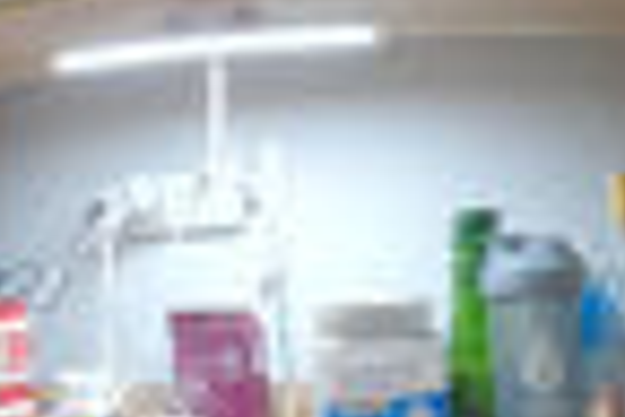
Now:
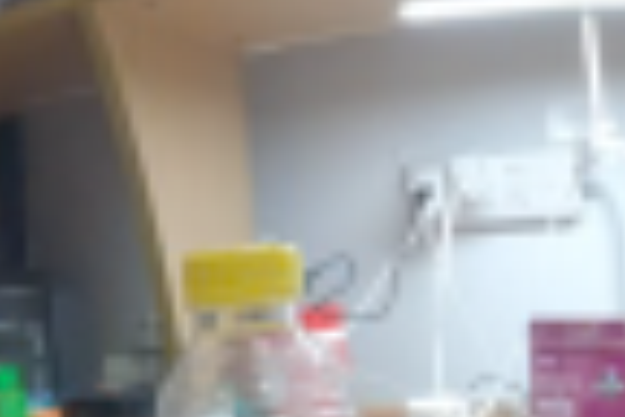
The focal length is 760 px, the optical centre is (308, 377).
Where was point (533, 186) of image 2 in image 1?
[189, 201]
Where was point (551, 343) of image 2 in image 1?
[186, 329]
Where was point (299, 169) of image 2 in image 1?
[15, 186]
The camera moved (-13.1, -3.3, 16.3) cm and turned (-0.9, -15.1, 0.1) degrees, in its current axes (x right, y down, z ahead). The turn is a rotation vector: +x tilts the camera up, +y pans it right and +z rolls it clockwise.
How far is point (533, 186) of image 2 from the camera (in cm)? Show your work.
In image 1: (189, 201)
Lens distortion: too large to triangulate
Estimated depth: about 79.5 cm
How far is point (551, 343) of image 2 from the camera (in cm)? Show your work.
In image 1: (186, 329)
Lens distortion: too large to triangulate
Estimated depth: about 64.6 cm
